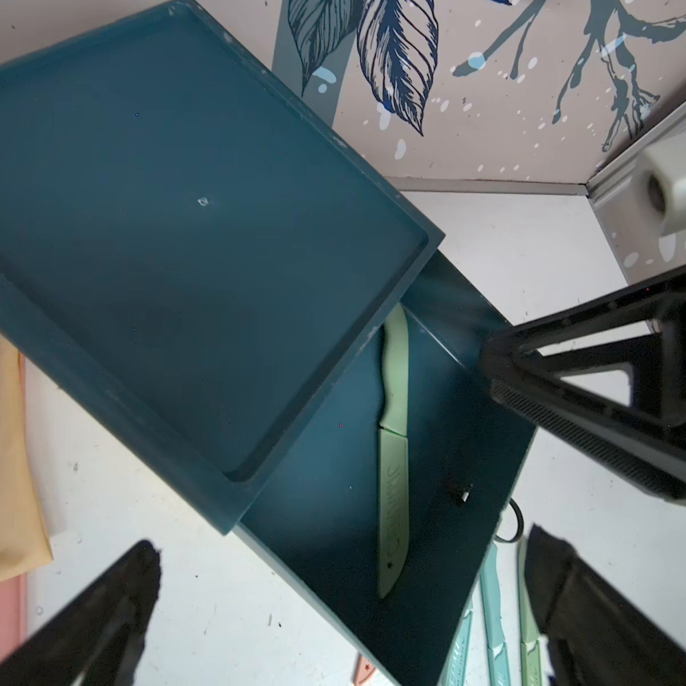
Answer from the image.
Does shifting the outer green knife located at (398, 398) leftward increase its distance from the gripper? Return a boolean.
false
Will the fingertips go beyond the outer green knife located at (398, 398) if the gripper is pushed forward 0.3m? Return a boolean.
true
